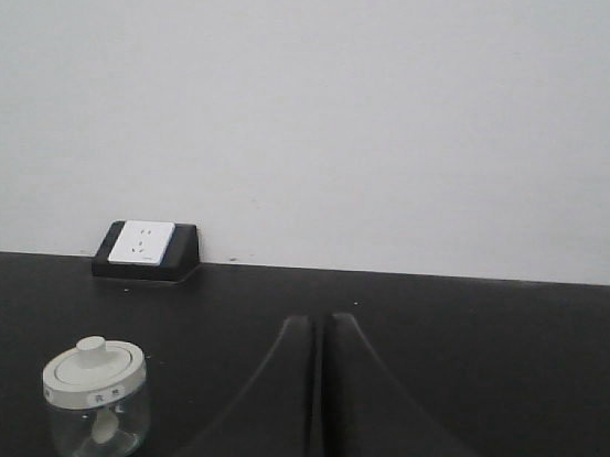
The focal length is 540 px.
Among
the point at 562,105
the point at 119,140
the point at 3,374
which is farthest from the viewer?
the point at 119,140

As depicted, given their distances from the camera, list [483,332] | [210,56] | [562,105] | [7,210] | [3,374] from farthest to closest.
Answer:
[7,210]
[210,56]
[562,105]
[483,332]
[3,374]

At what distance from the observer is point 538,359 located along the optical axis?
0.63 m

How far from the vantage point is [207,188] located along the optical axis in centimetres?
90.4

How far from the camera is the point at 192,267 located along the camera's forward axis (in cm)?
91.0

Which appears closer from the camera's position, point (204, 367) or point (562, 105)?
point (204, 367)

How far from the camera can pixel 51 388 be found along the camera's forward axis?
0.44 meters

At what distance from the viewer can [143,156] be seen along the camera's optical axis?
0.91 meters

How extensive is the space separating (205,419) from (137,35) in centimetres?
59.2

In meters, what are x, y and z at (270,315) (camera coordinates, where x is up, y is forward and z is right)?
(-0.118, 0.740, -0.046)

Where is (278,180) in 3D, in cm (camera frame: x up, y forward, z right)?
(7.8, 87.7, -4.2)

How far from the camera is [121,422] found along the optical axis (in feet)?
1.51

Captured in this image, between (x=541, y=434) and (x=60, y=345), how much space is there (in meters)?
0.54

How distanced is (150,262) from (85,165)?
0.703ft

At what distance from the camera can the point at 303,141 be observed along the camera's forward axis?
0.85m

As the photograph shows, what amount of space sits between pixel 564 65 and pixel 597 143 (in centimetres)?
12.3

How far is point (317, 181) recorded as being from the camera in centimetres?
86.6

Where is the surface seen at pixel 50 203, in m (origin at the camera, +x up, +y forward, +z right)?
(0.044, 0.966, -0.442)

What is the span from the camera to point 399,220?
2.829ft

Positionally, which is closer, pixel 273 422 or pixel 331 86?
pixel 273 422

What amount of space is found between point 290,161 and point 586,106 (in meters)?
0.43

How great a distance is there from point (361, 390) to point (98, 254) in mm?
873
